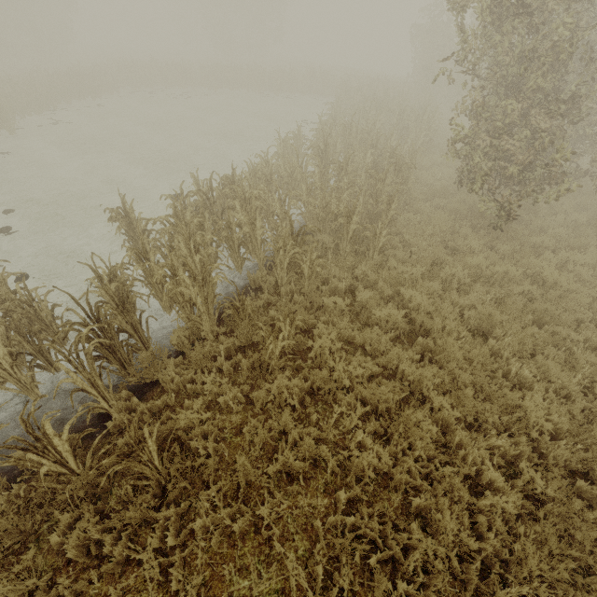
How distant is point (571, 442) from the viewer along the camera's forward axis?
4.38 m

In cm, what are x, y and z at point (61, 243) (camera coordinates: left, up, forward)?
(724, 166, 910)

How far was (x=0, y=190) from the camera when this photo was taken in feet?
37.8

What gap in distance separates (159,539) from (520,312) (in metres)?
7.10

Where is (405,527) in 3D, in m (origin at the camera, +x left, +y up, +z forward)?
(-1.34, -2.88, 3.75)

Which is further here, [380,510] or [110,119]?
[110,119]

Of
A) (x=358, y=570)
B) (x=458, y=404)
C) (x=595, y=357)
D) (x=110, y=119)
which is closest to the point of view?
(x=358, y=570)

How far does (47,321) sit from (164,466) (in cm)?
356

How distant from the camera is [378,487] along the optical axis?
4.09 m

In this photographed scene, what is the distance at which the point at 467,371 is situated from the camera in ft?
16.6

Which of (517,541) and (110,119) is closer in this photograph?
(517,541)

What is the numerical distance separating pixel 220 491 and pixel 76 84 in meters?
29.8

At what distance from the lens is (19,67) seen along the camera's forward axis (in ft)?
104

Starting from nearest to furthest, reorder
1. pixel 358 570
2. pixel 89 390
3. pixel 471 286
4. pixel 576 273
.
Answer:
pixel 358 570 → pixel 89 390 → pixel 471 286 → pixel 576 273

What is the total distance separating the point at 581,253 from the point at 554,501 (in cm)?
642

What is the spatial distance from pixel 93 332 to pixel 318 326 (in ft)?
12.0

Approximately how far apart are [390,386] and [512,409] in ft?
5.91

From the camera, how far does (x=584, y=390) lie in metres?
4.89

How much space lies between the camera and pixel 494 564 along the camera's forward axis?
3381 millimetres

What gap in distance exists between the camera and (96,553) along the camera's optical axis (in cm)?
338

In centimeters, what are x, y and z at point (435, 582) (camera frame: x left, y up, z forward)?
(-145, -301, 316)
